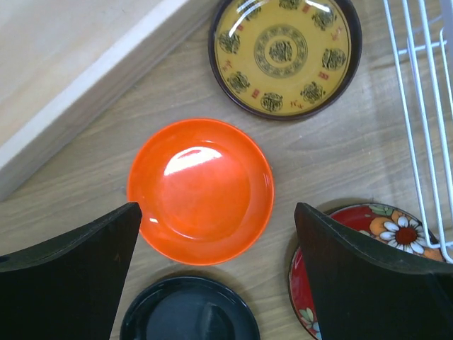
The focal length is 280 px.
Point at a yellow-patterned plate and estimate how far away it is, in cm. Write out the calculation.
Position in the image: (285, 56)
Opposite edges: (210, 59), (359, 59)
Apparent span = 359 - 210 = 149 px
Actual span ≈ 14.8 cm
Distance = focal length · actual span / apparent span = 280 · 14.8 / 149 = 27.8 cm
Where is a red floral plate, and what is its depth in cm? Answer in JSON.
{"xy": [386, 223], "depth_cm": 28.4}
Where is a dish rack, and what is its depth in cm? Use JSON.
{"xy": [425, 23], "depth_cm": 24.6}
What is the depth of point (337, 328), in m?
0.093
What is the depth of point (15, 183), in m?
0.299
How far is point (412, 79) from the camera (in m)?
0.286
